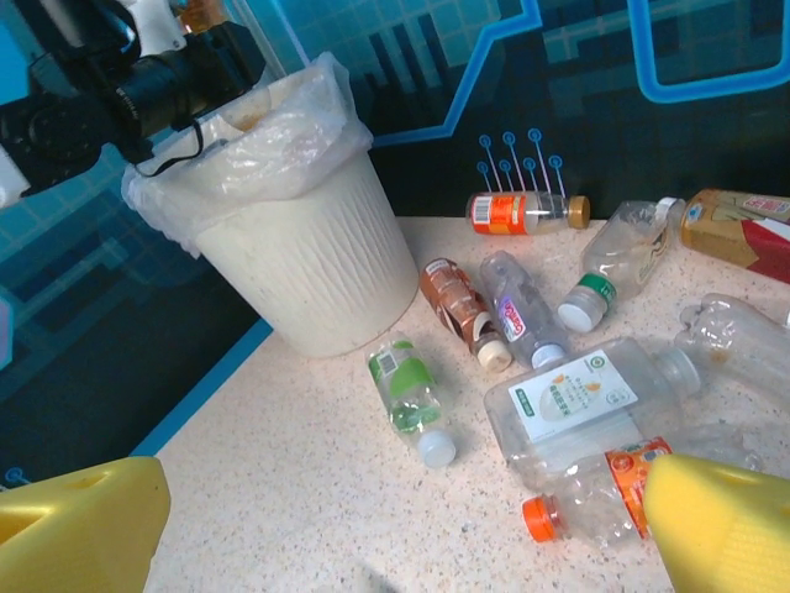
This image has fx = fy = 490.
Query: To place a caption next to the purple-labelled bottle at [519, 324] inside the gap between the purple-labelled bottle at [519, 324] and the gripper, should it sit to the left or right of the purple-labelled bottle at [519, 324]?
Result: left
Query: Turning the photo 90 degrees so its right edge becomes the bottom, would the purple-labelled bottle at [519, 324] be above or below the gripper?
Result: below
Query: If someone at the camera is told to take the rightmost of the two, which do they pick, the green-capped bottle at [599, 278] or the green-labelled bottle at [405, 395]?
Result: the green-capped bottle
Query: Which side of centre, right or left, is the only one the green-capped bottle at [599, 278] is absent from?
Result: left
Query: From the camera's view, would pushing the green-labelled bottle at [405, 395] on its left side make it slide toward the crushed orange-capped bottle at [580, 500]?
Result: yes
Query: Cropping slivers off the image's lower edge, which object is lost sooner, the crushed orange-capped bottle at [580, 500] or the green-capped bottle at [599, 278]?
Result: the crushed orange-capped bottle
